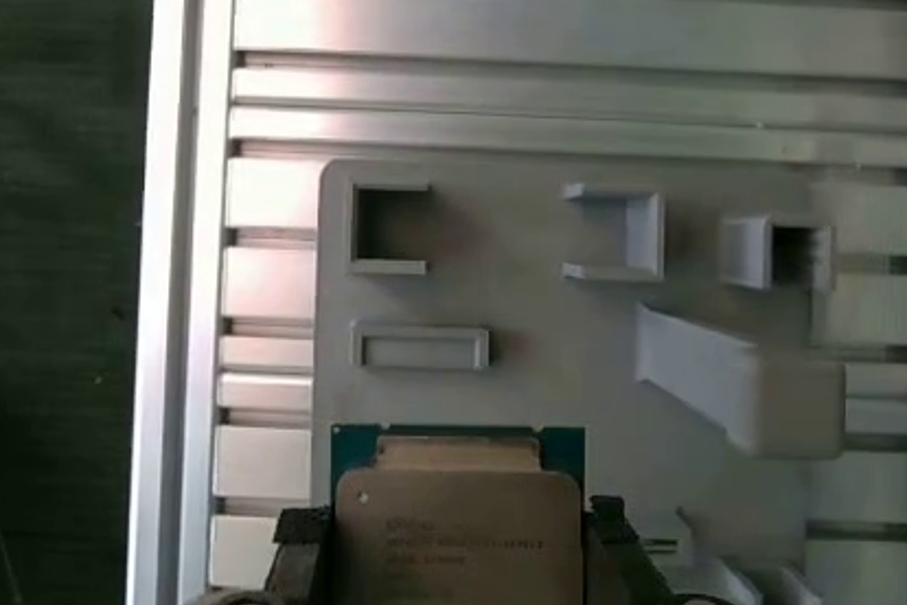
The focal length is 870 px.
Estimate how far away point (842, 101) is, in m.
0.390
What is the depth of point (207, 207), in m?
0.390
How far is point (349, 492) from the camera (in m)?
0.152
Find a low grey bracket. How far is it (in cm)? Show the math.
Location: (458, 349)
Edge pixels: (353, 344), (488, 350)
Size in the image = sqrt((488 - 353)**2 + (350 - 344)**2) = 135 px
Actual size ~ 5.7 cm
Distance from the camera = focal length * actual size / size in the image = 870 * 5.7 / 135 = 36.7 cm
